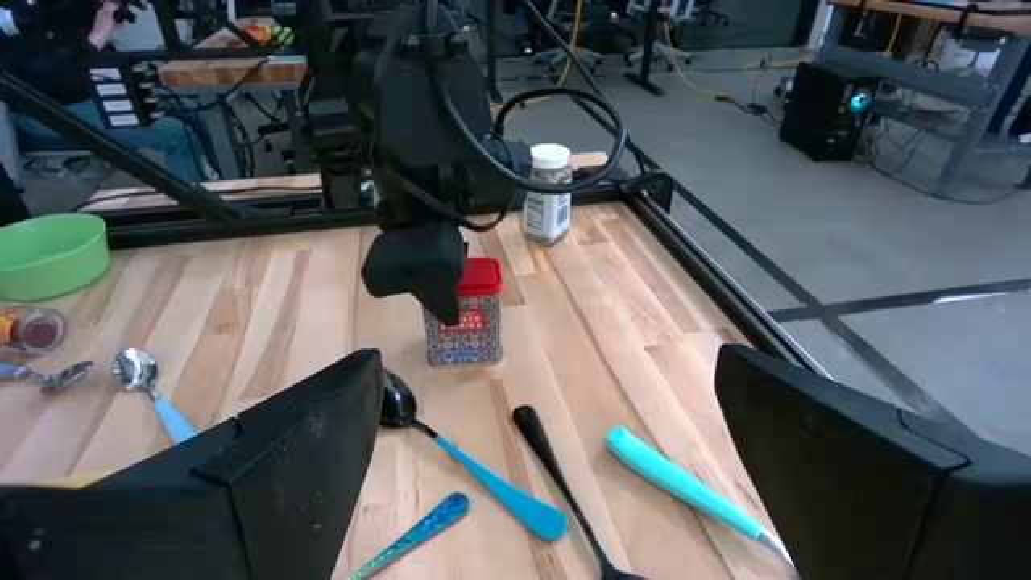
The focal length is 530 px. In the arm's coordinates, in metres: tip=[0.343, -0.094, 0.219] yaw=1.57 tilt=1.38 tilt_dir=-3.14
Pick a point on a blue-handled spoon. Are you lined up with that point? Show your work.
Blue-handled spoon: pixel (542, 517)
Spot straight below the gripper: below the picture
Gap right in the picture ≈ 0.001 m
Gap up in the picture ≈ 0.120 m
Picture right, in the arm's axes = (cos(yaw), sin(yaw)) = (cos(1.57), sin(1.57)) = (0.001, 1.000)
Picture up, in the arm's axes = (-sin(yaw), cos(yaw)) = (-1.000, 0.001)
Move = gap right × picture right + gap up × picture up = 0.001 × (0.001, 1.000) + 0.120 × (-1.000, 0.001) = (-0.120, 0.001) m
New position = tip + move = (0.343, -0.094) + (-0.120, 0.001) = (0.223, -0.093) m
Distance to move = √((-0.120)² + 0.001²) = 0.120 m
Lined up (within 0.02 m)? 0.120 ≥ 0.02, so no
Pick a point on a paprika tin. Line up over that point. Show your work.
Paprika tin: pixel (463, 343)
Spot straight below the gripper: below the picture
Gap right in the picture ≈ -0.059 m
Gap up in the picture ≈ 0.269 m
Picture right, in the arm's axes = (cos(yaw), sin(yaw)) = (cos(1.57), sin(1.57)) = (0.001, 1.000)
Picture up, in the arm's axes = (-sin(yaw), cos(yaw)) = (-1.000, 0.001)
Move = gap right × picture right + gap up × picture up = -0.059 × (0.001, 1.000) + 0.269 × (-1.000, 0.001) = (-0.269, -0.059) m
New position = tip + move = (0.343, -0.094) + (-0.269, -0.059) = (0.074, -0.153) m
Distance to move = √((-0.269)² + (-0.059)²) = 0.275 m
Lined up already (within 0.02 m)? 0.275 ≥ 0.02, so no
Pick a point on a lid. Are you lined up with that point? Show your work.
Lid: pixel (480, 276)
Spot straight below the gripper: below the picture
Gap right in the picture ≈ -0.040 m
Gap up in the picture ≈ 0.277 m
Picture right, in the arm's axes = (cos(yaw), sin(yaw)) = (cos(1.57), sin(1.57)) = (0.001, 1.000)
Picture up, in the arm's axes = (-sin(yaw), cos(yaw)) = (-1.000, 0.001)
Move = gap right × picture right + gap up × picture up = -0.040 × (0.001, 1.000) + 0.277 × (-1.000, 0.001) = (-0.277, -0.040) m
New position = tip + move = (0.343, -0.094) + (-0.277, -0.040) = (0.066, -0.134) m
Distance to move = √((-0.277)² + (-0.040)²) = 0.280 m
Lined up (within 0.02 m)? 0.280 ≥ 0.02, so no
